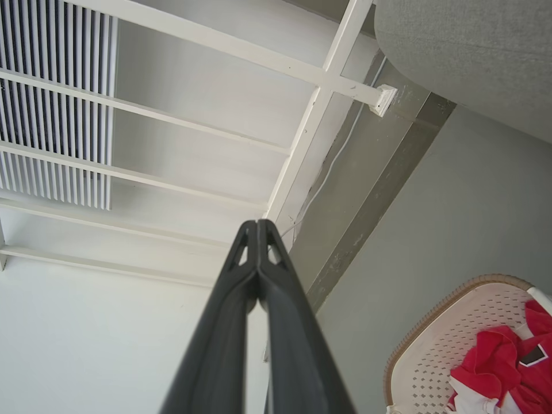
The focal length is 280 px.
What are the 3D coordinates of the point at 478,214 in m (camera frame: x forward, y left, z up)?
(0.528, -0.358, -0.014)

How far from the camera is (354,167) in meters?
0.816

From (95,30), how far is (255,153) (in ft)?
1.919

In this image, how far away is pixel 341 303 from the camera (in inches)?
33.54

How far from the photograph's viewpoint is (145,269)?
0.974 meters

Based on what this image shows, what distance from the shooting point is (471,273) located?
0.516 m

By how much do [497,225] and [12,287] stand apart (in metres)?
1.345

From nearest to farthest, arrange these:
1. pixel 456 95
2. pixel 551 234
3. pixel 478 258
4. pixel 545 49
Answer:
pixel 545 49 → pixel 456 95 → pixel 551 234 → pixel 478 258

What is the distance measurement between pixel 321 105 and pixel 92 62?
0.604 metres

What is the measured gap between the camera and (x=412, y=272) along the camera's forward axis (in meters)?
0.637

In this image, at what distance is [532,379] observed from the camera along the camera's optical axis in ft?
1.199

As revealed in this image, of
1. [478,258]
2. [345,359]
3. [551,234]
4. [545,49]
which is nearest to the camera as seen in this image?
[545,49]

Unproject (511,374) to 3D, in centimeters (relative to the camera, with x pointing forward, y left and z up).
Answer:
(38.4, -30.8, -21.9)

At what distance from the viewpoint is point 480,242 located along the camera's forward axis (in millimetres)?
515

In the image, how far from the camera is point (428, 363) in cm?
44.3

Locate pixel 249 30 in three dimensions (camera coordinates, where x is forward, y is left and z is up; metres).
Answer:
(0.818, 0.077, 0.522)

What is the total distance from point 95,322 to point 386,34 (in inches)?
44.76

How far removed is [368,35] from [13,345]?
1.470 metres

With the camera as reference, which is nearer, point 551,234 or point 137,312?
point 551,234

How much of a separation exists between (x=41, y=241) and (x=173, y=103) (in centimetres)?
66.0

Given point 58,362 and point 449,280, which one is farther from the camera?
point 58,362

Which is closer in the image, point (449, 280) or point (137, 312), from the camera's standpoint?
point (449, 280)

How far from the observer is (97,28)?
2.059 ft
